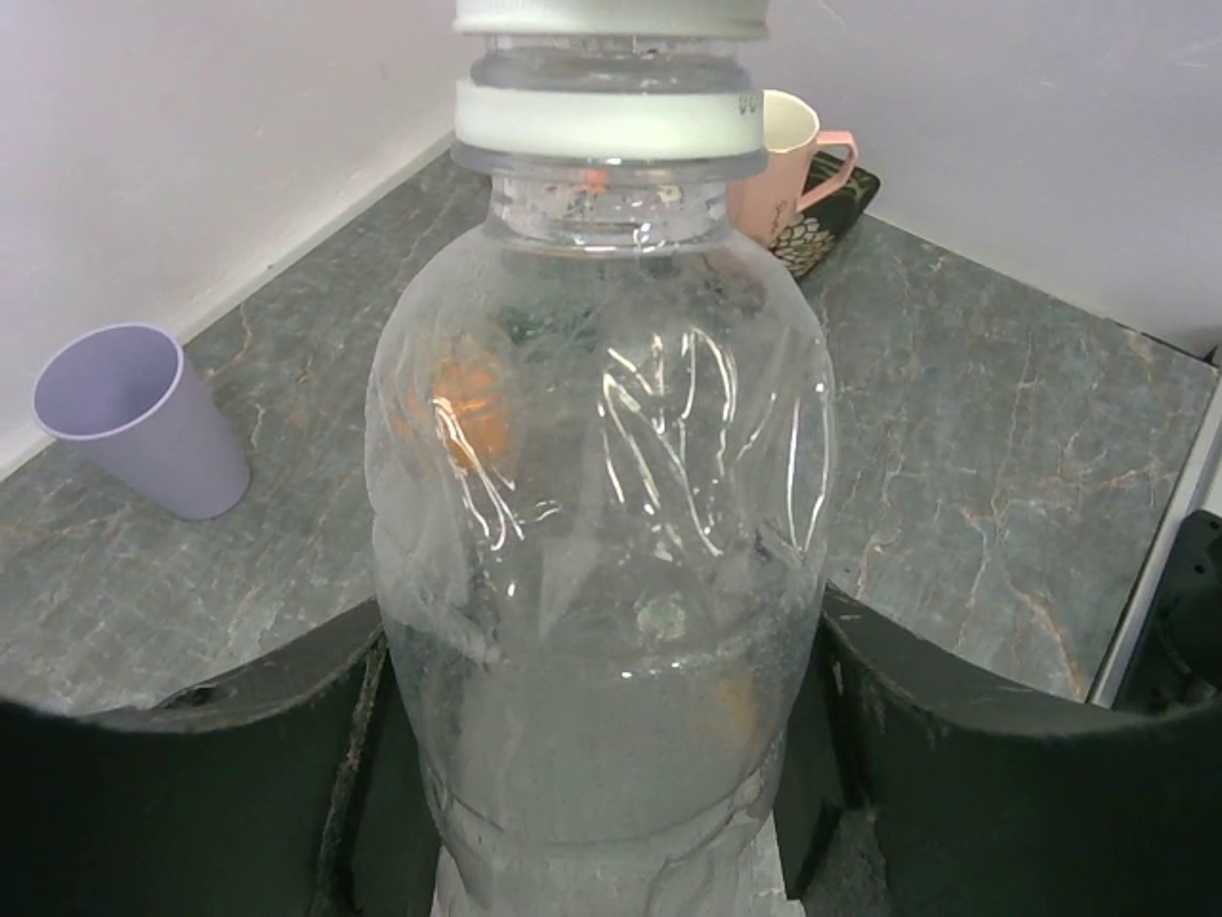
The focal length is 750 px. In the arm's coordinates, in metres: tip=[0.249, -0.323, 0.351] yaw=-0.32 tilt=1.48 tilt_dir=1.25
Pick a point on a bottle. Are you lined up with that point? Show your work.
Bottle: at (600, 453)
Where the gripper would land if lowered straight down: (614, 554)
Gap right in the image ~ 0.002 m
Gap up in the image ~ -0.030 m, after correcting for the viewing angle (in raw pixels, the point is above the landing spot)
Image right, in the arm's axes = (cos(yaw), sin(yaw)) = (cos(-0.32), sin(-0.32)) = (0.949, -0.315)
Image up, in the arm's axes = (-sin(yaw), cos(yaw)) = (0.315, 0.949)
Move = gap right * image right + gap up * image up = 0.002 * (0.949, -0.315) + (-0.030) * (0.315, 0.949) = (-0.008, -0.029) m
Goal = tip + move = (0.249, -0.323) + (-0.008, -0.029) = (0.241, -0.352) m
Distance to move = sqrt((-0.008)**2 + (-0.029)**2) = 0.030 m
Lined up (within 0.02 m)? 0.030 >= 0.02, so no
